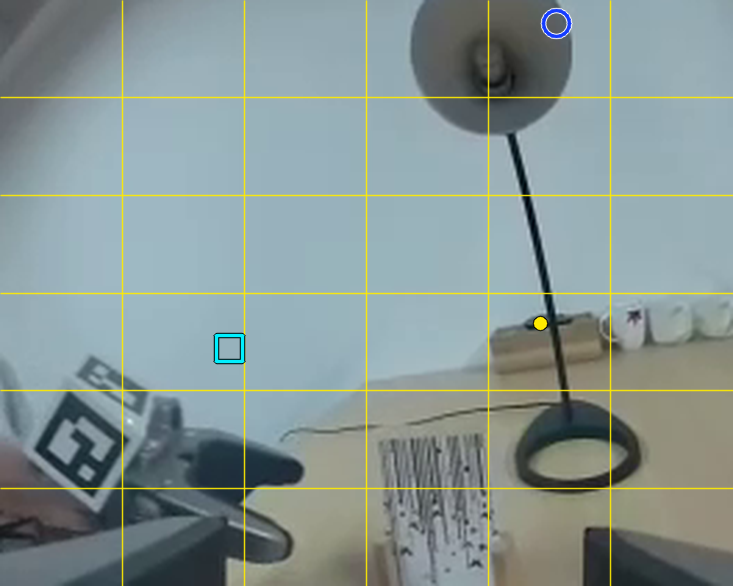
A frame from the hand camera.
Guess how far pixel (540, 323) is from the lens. 82.7 cm
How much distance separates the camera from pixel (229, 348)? 130.0 cm
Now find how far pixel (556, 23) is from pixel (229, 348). 122.8 cm
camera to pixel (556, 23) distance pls 30.1 cm
